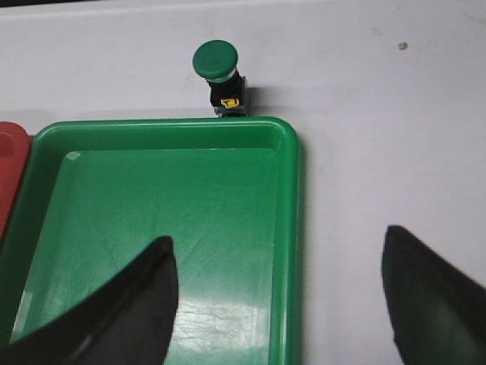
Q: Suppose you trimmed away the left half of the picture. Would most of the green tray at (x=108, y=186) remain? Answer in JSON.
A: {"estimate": "no"}
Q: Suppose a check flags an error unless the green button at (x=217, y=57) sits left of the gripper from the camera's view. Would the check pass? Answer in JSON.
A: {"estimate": "yes"}
